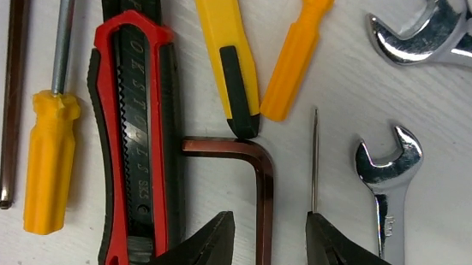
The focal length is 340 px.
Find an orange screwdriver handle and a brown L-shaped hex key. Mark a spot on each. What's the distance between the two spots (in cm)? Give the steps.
Orange screwdriver handle: pixel (318, 0), depth ≈ 11.6 cm
Brown L-shaped hex key: pixel (226, 148), depth ≈ 14.6 cm
Difference across the image ≈ 6.1 cm
Depth difference = 14.6 - 11.6 = 3.0 cm
Straight-line distance = √(difference across the image² + depth difference²) = √(6.1² + 3.0²) = 6.8 cm
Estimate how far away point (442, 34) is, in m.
0.123
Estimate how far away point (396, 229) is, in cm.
16.8
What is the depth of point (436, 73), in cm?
13.3
